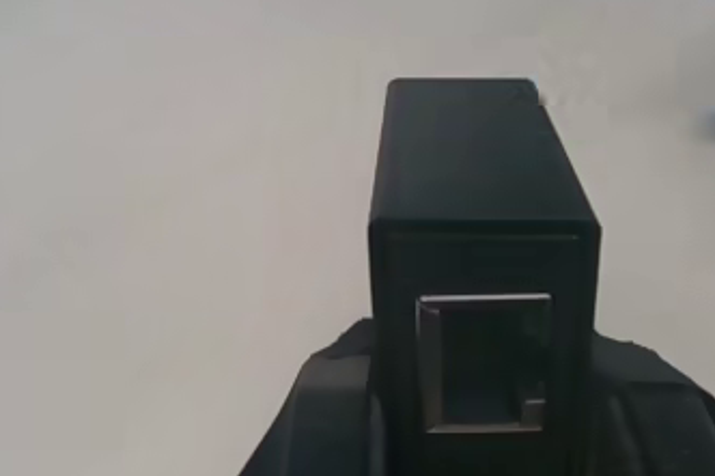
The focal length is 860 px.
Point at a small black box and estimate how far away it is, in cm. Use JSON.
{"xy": [483, 240], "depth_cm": 7.2}
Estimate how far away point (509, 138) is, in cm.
9.3
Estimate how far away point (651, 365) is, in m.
0.08
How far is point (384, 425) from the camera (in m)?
0.08
